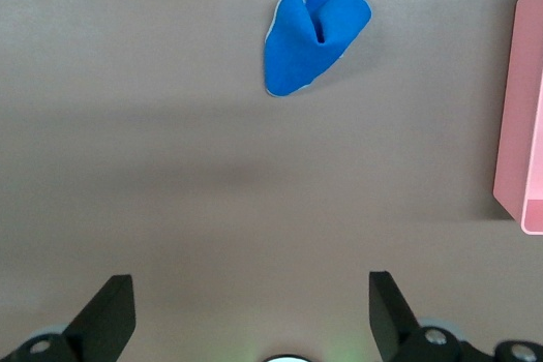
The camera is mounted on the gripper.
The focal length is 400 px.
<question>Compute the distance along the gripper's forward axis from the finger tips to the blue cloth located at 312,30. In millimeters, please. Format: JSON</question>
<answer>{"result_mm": 349}</answer>
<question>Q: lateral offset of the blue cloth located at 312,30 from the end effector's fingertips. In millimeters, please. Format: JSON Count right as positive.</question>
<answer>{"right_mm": 55}</answer>
